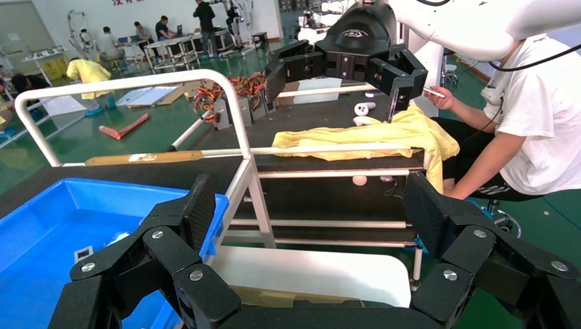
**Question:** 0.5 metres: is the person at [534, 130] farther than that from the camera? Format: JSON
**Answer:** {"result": true}

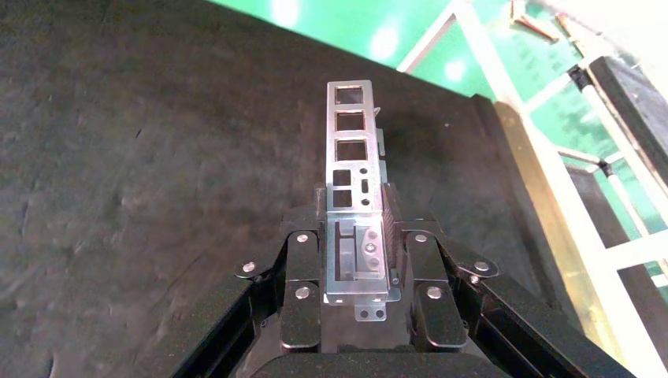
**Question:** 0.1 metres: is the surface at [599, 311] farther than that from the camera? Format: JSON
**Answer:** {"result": true}

